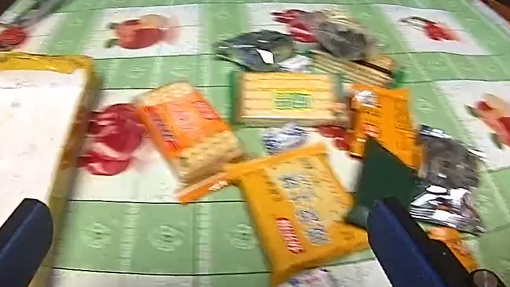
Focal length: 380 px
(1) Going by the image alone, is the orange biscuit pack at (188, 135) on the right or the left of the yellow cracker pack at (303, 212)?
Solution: left
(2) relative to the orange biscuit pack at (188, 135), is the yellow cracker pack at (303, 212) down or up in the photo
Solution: down
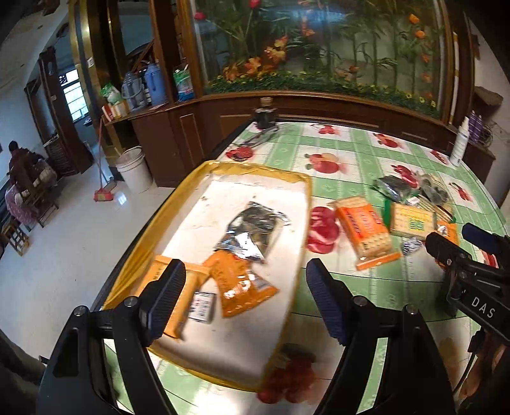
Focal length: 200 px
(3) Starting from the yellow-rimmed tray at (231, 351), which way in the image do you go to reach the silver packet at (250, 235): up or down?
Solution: up
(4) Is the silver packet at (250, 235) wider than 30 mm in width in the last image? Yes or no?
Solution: yes
